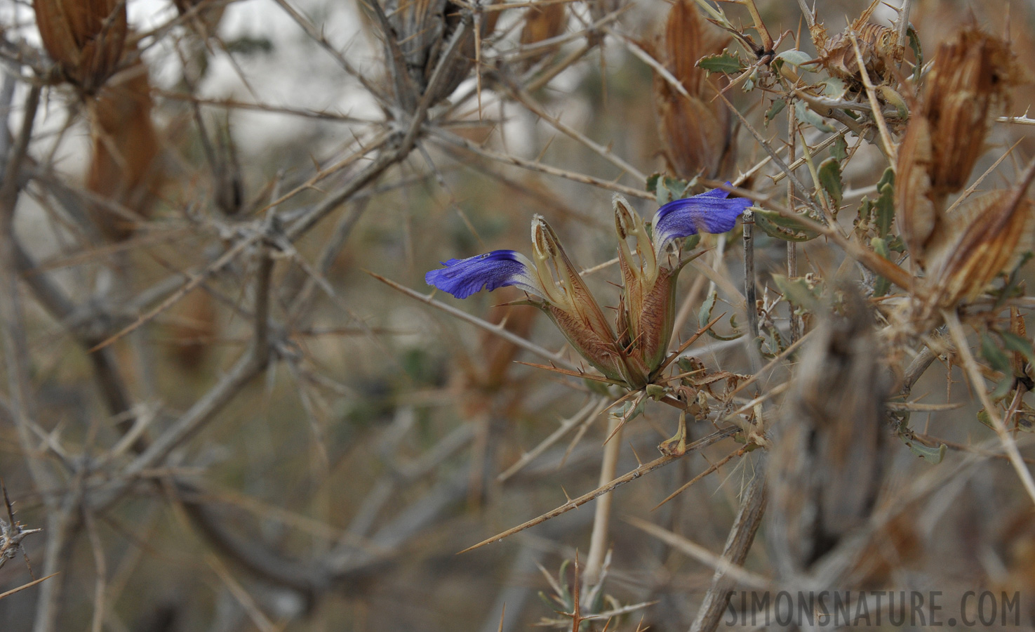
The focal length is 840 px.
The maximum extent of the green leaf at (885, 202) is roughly 1.3 centimeters.
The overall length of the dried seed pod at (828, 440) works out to 3.9 centimeters.
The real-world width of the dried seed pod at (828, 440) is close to 1.5 centimeters.
